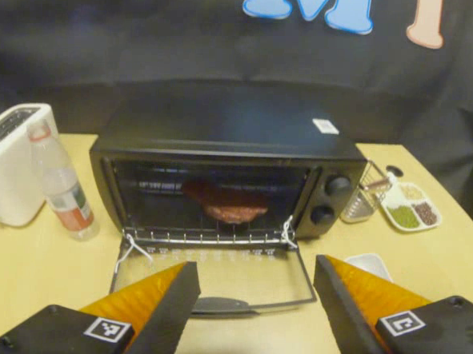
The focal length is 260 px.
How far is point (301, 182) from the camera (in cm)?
33.8
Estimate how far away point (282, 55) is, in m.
0.577
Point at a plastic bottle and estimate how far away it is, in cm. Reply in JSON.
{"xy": [53, 165], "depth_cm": 26.0}
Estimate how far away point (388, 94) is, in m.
0.682
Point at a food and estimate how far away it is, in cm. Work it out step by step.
Position in the image: (231, 205)
Endpoints: (187, 195), (263, 213)
Size in pixels = √((263 - 187)² + (213 - 195)²) = 78 px
Physical size ≈ 11.9 cm
Depth = focal length · physical size / size in pixels = 260 · 11.9 / 78 = 39.7 cm
